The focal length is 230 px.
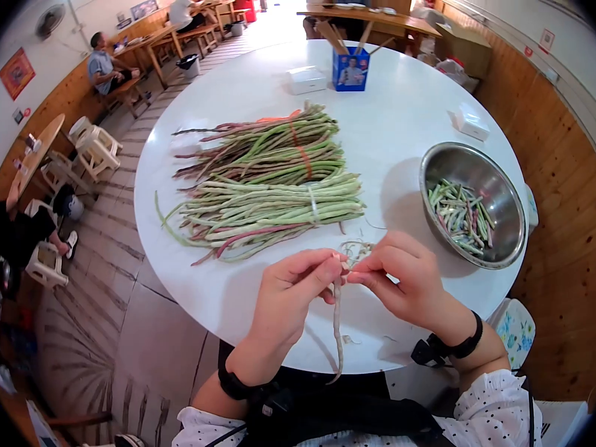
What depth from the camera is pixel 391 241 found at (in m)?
0.209

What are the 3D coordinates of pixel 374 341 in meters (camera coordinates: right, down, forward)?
(0.121, 0.189, 0.316)

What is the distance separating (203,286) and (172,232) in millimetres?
142

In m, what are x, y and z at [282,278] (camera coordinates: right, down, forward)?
(-0.017, 0.059, 0.242)

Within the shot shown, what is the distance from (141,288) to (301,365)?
49.95 inches

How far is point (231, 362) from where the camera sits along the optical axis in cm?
22.9

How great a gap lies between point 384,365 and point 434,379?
2.983 ft

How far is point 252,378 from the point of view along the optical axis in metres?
0.218

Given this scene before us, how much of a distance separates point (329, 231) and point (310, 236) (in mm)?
34

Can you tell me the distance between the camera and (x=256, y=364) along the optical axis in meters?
0.215

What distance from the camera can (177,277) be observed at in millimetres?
382

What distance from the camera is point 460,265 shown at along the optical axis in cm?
36.2

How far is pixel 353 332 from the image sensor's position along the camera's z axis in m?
0.324

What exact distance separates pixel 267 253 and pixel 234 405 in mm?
257

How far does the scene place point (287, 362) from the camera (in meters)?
0.321

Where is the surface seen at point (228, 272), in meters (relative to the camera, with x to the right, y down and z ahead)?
(-0.122, 0.085, 0.380)

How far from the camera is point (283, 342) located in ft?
0.729
